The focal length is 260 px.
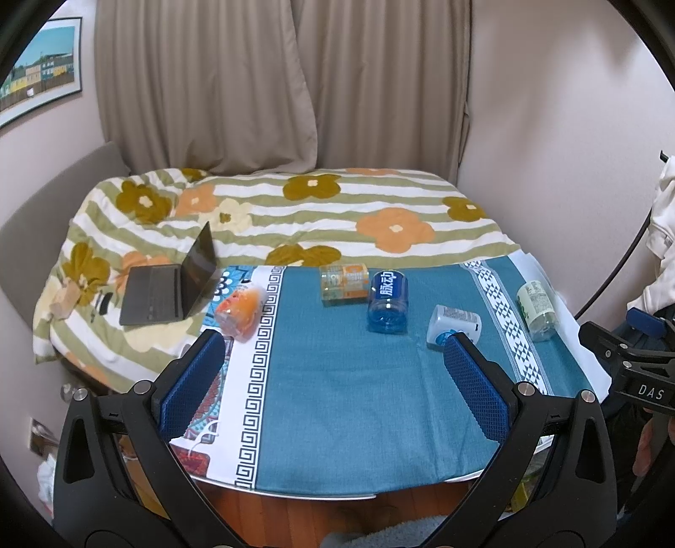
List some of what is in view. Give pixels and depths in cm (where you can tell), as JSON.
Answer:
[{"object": "open laptop", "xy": [169, 291], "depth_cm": 70.2}, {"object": "orange-labelled clear cup", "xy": [344, 283]}, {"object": "orange-filled cup", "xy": [241, 311], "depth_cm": 37.0}, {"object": "blue cup", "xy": [388, 306], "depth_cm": 37.1}, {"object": "flowered quilt", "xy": [338, 219], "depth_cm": 98.9}]

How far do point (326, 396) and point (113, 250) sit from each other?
97.1cm

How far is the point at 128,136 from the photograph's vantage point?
105.7cm

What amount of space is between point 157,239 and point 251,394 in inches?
34.05

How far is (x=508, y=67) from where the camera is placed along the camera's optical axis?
78.7 centimetres

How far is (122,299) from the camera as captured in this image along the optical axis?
647mm

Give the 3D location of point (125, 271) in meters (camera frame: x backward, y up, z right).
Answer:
(-0.723, -0.048, -0.770)

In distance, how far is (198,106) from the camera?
3.668 feet

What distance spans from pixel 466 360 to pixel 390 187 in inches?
46.51

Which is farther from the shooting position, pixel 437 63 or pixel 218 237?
pixel 437 63

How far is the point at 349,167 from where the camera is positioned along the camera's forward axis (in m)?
1.488

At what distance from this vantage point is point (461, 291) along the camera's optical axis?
0.471m

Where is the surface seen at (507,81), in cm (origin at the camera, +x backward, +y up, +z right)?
(-83.6, 86.4, 84.0)

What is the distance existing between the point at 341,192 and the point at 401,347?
874 millimetres

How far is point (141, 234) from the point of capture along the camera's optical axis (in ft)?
2.799

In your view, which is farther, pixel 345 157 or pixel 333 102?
pixel 345 157

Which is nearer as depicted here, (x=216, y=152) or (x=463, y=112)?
(x=463, y=112)

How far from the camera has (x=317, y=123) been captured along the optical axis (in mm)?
1323
